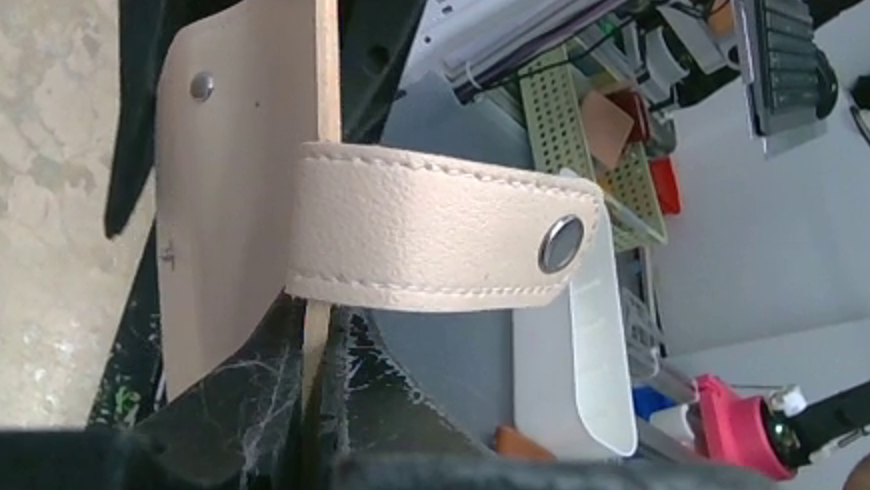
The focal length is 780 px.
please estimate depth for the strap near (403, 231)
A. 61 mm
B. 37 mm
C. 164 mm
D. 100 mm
D

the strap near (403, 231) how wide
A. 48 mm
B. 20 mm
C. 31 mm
B

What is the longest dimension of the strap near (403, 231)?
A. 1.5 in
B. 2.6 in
A

